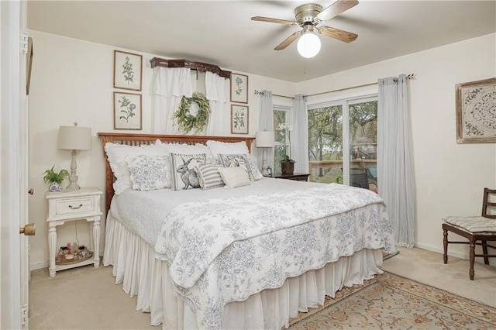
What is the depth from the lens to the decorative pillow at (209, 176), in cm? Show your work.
Opposite edges: (194, 166), (222, 166)
Real size across the line of sight ≈ 29.1 cm
Size in pixels = 222 - 194 = 28 px
Focal length ≈ 290 px
Depth = focal length * real size / size in pixels = 290 * 29.1 / 28 = 301.4 cm
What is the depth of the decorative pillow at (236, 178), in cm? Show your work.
Opposite edges: (218, 168), (251, 183)
Real size across the line of sight ≈ 38.9 cm
Size in pixels = sqrt((251 - 218)^2 + (183 - 168)^2) = 36 px
Depth = focal length * real size / size in pixels = 290 * 38.9 / 36 = 313.4 cm
